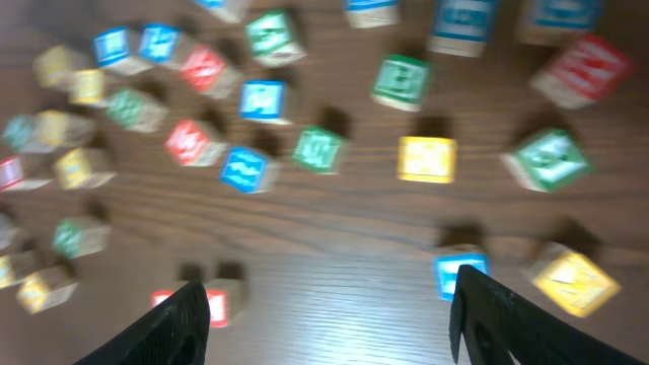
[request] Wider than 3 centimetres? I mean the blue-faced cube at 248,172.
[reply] Yes
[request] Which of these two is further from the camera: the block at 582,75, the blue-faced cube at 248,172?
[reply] blue-faced cube
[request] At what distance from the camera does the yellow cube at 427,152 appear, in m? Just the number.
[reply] 0.225
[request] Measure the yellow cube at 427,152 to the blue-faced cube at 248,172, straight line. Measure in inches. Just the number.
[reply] 5.4
